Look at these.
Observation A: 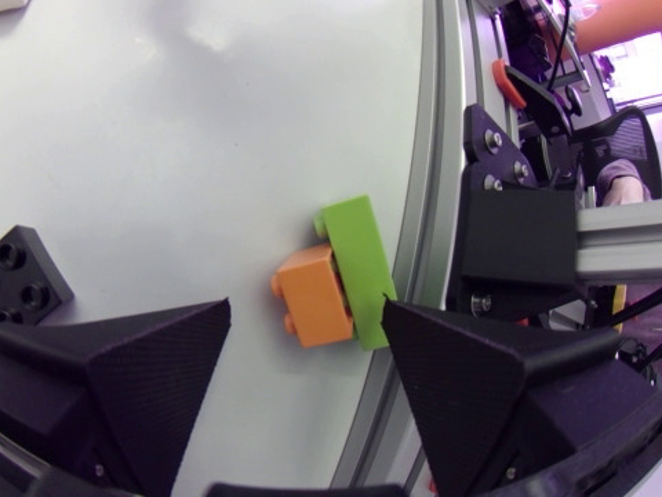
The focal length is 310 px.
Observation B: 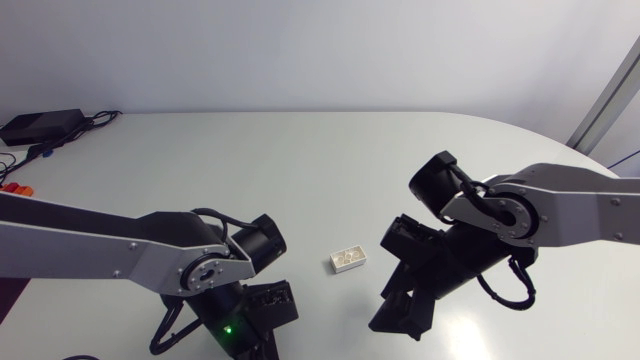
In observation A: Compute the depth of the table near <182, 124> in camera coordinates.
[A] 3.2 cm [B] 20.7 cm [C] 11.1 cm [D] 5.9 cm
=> [C]
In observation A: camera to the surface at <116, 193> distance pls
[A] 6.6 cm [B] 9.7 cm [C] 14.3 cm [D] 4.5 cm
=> [B]
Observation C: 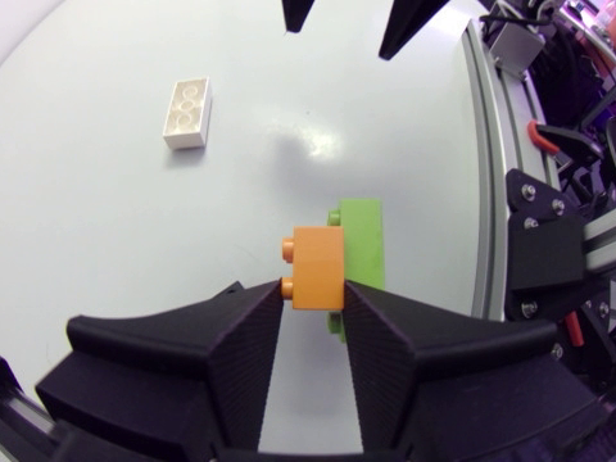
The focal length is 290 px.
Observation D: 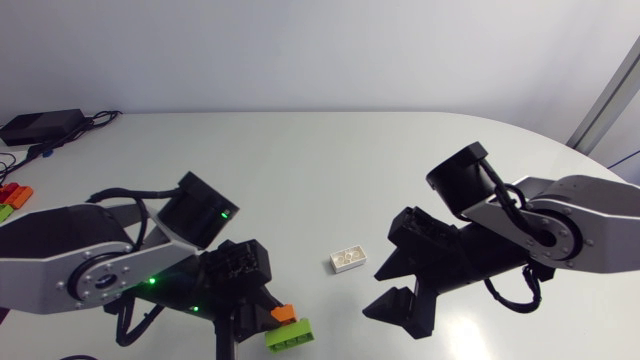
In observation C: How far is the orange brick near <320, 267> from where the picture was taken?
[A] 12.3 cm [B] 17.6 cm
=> [A]
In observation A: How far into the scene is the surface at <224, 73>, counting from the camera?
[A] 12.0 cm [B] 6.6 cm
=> [A]
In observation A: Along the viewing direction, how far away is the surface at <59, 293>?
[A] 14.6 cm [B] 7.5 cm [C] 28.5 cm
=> [B]
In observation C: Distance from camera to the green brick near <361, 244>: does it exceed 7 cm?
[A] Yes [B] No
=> [A]
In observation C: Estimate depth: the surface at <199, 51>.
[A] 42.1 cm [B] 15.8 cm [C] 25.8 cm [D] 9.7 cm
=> [C]
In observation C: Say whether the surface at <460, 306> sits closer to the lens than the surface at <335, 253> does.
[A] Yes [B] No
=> [B]
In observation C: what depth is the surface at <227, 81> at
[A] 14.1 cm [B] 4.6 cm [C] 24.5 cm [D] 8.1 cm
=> [C]
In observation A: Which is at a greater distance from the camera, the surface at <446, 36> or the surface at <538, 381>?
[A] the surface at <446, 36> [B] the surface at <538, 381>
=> [A]
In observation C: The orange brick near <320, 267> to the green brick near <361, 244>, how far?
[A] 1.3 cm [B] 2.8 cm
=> [B]
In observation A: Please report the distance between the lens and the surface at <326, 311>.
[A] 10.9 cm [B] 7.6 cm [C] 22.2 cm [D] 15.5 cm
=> [A]
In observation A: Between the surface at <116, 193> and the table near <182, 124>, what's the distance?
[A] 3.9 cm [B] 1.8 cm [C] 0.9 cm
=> [A]
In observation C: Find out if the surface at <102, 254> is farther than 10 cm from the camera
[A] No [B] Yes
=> [B]
